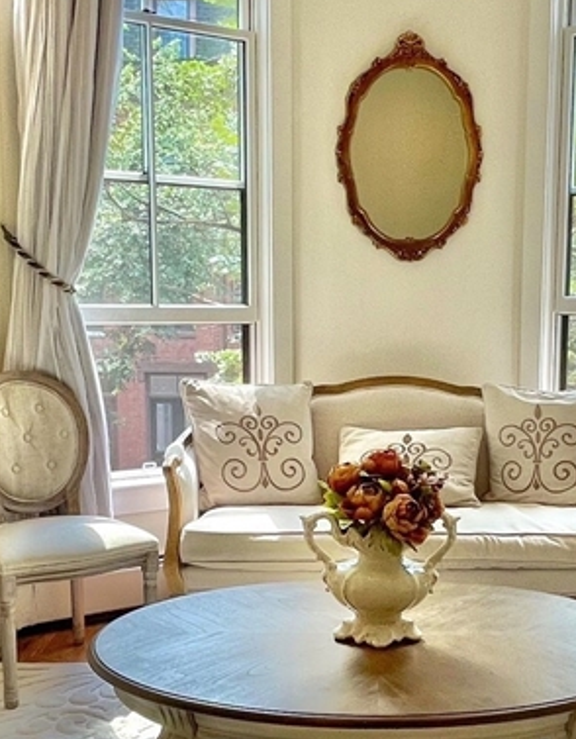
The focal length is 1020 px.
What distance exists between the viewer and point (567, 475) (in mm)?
3696

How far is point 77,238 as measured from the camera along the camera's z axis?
3824 millimetres

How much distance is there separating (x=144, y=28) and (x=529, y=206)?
168cm

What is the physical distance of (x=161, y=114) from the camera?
415 cm

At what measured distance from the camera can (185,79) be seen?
417 cm

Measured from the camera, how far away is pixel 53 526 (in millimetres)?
3410

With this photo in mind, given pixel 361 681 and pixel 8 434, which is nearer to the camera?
pixel 361 681

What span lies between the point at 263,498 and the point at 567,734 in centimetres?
195

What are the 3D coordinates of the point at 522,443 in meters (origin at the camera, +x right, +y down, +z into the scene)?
(0.88, 0.28, 3.77)

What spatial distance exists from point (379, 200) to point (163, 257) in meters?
0.91

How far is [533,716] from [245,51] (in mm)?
3098

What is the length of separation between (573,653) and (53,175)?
252cm

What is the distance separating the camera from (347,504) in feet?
7.11

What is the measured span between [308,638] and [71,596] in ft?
5.96

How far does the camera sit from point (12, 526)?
11.3ft

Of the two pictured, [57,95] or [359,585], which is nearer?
[359,585]

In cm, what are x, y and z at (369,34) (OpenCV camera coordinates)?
(34, -137, 424)

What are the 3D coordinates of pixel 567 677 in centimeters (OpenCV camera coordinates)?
(57, 63, 202)

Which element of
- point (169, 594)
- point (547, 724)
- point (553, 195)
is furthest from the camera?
point (553, 195)

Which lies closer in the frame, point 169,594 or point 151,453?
point 169,594

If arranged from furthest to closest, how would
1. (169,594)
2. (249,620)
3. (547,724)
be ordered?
(169,594) > (249,620) > (547,724)

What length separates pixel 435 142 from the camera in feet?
13.9

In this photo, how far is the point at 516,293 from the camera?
166 inches
